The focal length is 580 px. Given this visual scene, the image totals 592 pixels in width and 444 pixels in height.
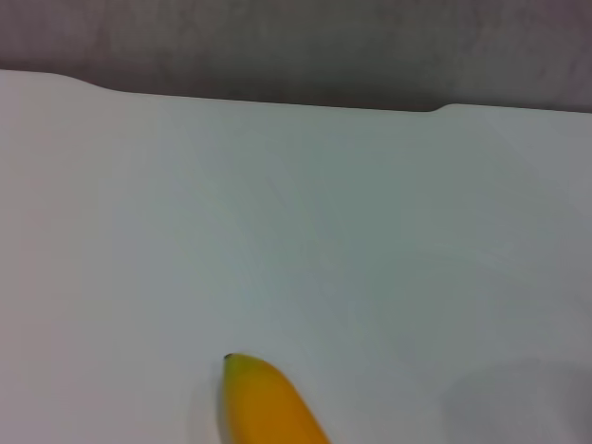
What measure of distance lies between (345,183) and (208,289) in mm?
171

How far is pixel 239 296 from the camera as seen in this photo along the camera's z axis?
1.106ft

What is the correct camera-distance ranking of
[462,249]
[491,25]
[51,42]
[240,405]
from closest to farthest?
[240,405] → [462,249] → [51,42] → [491,25]

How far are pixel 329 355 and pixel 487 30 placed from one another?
422mm

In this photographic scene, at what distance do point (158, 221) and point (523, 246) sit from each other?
0.274 metres

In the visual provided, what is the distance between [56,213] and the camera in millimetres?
358

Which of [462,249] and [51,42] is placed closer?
[462,249]

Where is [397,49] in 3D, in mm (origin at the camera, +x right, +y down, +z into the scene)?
(102, -173, 586)

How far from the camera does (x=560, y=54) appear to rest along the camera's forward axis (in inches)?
25.08

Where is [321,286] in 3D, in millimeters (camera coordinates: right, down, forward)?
(16, 41, 359)

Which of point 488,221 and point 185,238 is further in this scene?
point 488,221

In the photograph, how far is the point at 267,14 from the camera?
0.525 meters

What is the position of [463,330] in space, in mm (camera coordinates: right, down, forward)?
(103, 67, 358)

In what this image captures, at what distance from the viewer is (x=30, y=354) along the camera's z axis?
27.7 cm

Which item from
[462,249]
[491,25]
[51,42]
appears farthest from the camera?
[491,25]

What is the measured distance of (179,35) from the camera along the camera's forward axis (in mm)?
513

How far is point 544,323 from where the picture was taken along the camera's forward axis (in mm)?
382

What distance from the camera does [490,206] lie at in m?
0.484

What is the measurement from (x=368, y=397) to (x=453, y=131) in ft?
1.171

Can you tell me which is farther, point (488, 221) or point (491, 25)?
point (491, 25)

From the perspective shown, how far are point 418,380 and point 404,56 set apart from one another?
37.7cm

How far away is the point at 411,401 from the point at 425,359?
3.4 cm

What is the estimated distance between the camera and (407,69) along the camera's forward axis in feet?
1.982
